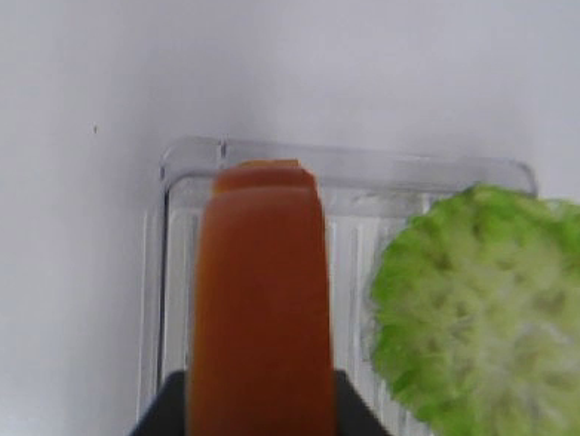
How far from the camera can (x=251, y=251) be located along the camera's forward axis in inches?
3.75

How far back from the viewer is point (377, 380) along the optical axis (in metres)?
0.295

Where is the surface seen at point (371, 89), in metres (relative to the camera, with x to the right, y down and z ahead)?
(0.033, -0.052, 0.302)

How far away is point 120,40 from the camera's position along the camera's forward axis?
27.5cm

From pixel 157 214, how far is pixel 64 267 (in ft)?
0.130

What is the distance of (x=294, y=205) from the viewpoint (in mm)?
101

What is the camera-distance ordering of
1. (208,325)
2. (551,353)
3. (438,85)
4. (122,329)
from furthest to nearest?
(438,85)
(122,329)
(551,353)
(208,325)

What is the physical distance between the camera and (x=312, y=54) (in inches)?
11.67

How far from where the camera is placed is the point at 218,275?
93 millimetres

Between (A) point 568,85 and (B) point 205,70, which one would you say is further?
(A) point 568,85

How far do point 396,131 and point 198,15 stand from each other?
0.092 m

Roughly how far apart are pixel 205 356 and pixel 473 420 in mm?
210

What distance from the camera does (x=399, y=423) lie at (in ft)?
0.973

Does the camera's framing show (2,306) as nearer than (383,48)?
Yes

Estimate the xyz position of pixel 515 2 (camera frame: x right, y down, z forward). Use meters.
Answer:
(0.096, -0.092, 0.322)

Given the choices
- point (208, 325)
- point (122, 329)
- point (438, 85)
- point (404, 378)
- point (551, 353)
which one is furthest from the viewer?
point (438, 85)

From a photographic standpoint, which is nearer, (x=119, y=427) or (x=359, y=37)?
(x=119, y=427)

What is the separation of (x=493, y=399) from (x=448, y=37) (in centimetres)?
14.8

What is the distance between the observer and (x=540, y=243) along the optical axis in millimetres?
242

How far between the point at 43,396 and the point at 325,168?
13.8 cm

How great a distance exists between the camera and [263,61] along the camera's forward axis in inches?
11.44

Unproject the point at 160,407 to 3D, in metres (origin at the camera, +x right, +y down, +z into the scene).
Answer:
(-0.018, 0.026, 0.101)

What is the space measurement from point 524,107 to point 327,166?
0.092 m
